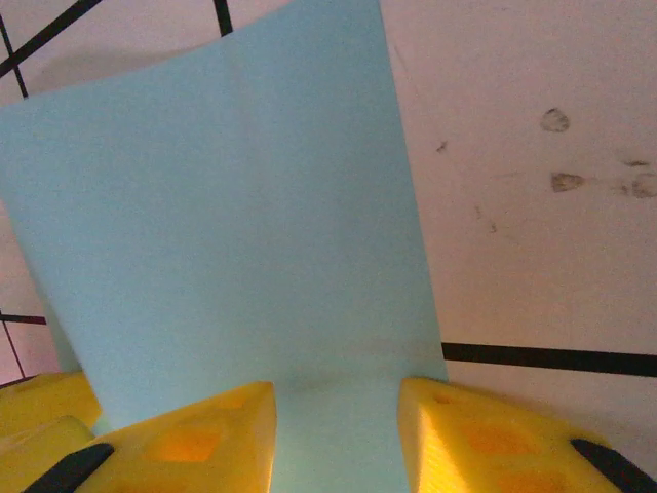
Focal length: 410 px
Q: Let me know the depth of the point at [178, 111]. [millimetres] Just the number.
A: 106
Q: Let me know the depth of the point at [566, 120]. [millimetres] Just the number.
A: 63
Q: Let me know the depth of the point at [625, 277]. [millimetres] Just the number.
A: 64
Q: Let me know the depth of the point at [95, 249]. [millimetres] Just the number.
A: 146
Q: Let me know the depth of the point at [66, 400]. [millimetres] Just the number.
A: 166
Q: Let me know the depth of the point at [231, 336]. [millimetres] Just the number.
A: 119
